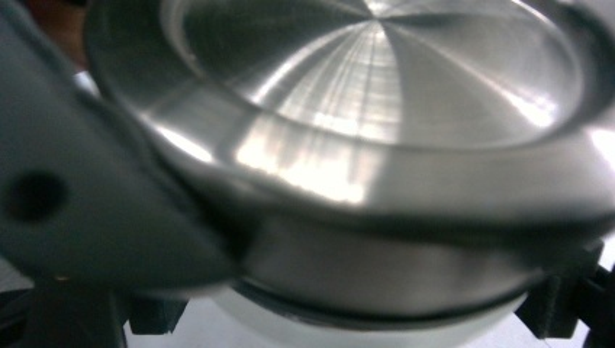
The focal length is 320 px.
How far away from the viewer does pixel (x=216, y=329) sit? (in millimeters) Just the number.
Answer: 168
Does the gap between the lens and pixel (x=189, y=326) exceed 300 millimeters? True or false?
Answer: false
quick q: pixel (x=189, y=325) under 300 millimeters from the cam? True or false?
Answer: true
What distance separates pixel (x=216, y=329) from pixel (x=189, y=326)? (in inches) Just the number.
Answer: 0.6
